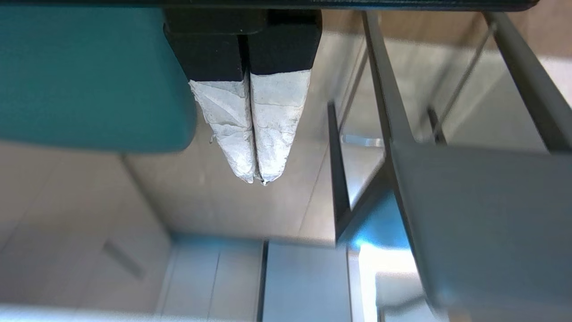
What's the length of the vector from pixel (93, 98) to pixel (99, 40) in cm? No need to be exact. 9 cm.
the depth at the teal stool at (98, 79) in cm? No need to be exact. 32 cm.
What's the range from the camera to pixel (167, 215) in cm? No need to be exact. 204 cm.
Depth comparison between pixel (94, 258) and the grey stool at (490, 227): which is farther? Pixel (94, 258).
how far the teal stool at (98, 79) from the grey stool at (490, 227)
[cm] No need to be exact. 53 cm.
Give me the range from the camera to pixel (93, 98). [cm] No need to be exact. 34 cm.
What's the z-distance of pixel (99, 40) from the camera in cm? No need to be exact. 28 cm.
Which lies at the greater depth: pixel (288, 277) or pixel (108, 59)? Pixel (288, 277).
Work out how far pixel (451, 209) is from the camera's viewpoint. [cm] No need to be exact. 41 cm.
